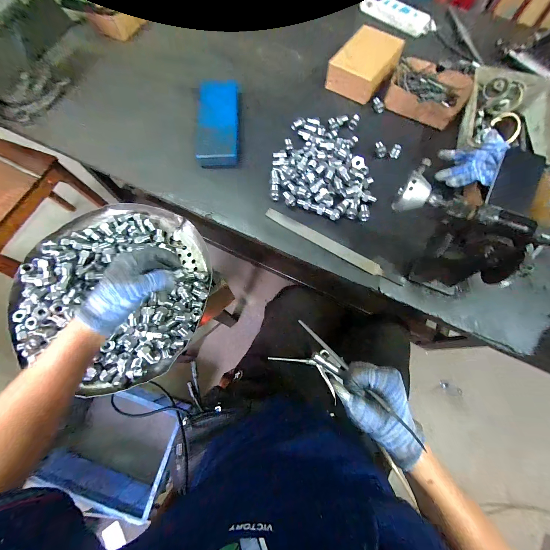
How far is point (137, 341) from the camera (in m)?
0.430
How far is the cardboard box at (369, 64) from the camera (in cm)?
59.4
